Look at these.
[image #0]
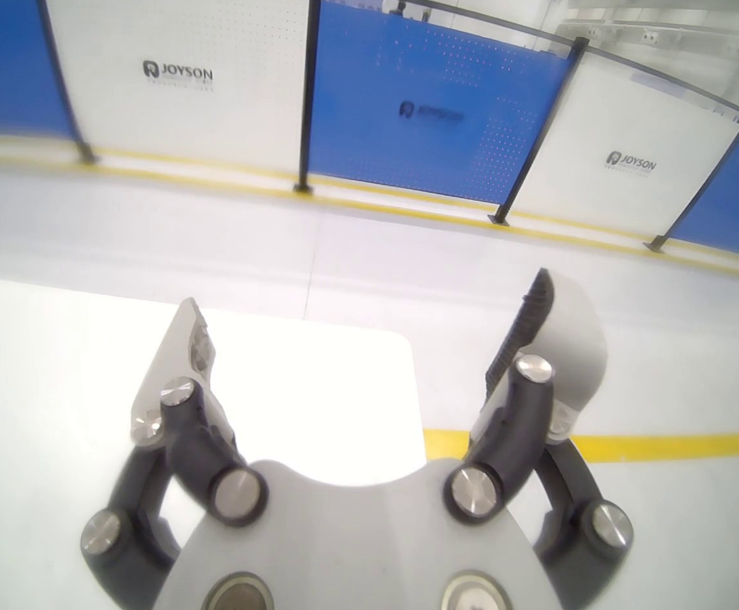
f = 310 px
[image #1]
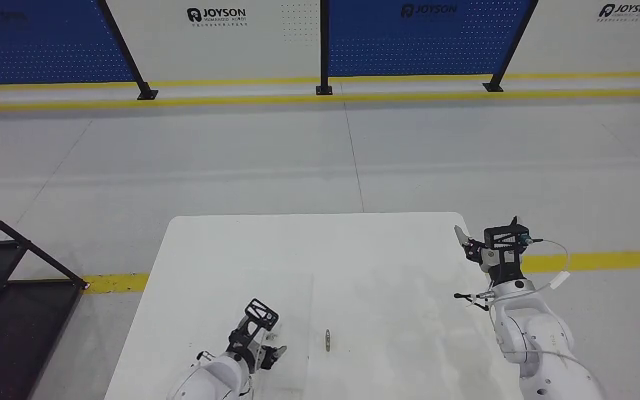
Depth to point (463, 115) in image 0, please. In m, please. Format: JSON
{"result_m": 1.76}
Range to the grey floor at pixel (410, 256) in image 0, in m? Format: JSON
{"result_m": 1.70}
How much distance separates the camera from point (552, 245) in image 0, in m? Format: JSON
{"result_m": 2.07}
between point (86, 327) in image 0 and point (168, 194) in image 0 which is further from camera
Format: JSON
{"result": "point (168, 194) in image 0"}
